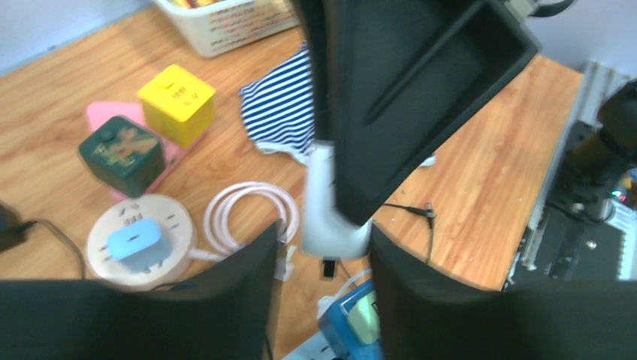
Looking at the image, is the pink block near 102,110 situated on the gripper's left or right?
left
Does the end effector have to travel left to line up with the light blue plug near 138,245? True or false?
true
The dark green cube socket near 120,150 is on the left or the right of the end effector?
left
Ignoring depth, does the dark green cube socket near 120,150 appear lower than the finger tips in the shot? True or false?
false
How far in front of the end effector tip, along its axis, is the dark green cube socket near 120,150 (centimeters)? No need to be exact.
14 centimeters
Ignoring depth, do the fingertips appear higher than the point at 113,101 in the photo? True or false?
false
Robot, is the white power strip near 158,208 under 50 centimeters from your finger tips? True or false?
true
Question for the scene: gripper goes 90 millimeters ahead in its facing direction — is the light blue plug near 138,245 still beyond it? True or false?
false
